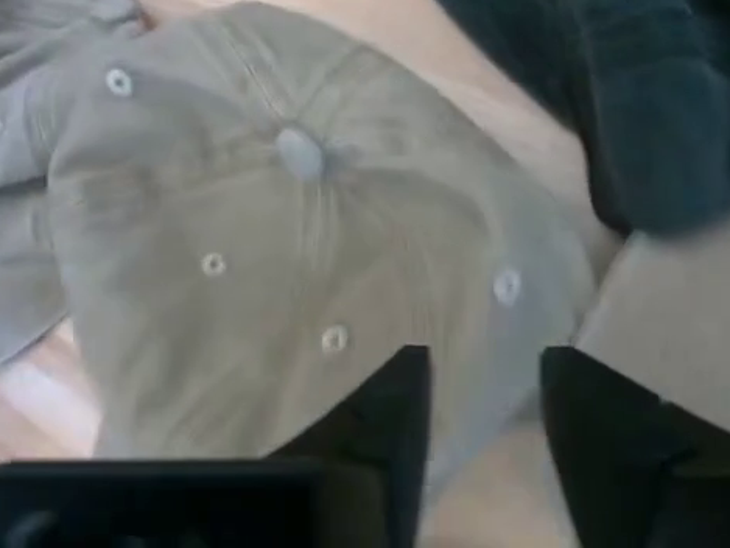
### To line the tool tip up with the top button seen at [301, 151], do you move up or down in the image? Tell me briefly.
Up, in the camera frame.

### How far should the end effector advance along its axis to be level with the tan hat seen at [304, 228]? (Unit: centimetres) A rough figure will do. Tell me briefly.
Around 8 cm to go.

### The tan hat seen at [304, 228] — how much sideways and how much up or down to line up? (Unit: centimetres) A rough figure will do. Answer in a sentence.
Move the gripper 6 cm to the left and 1 cm up.

### Give me the side offset to the top button seen at [301, 151], measured from the fingertips. (Unit: centimetres) A rough figure will do. Tell me briefly.
5 cm to the left, roughly.

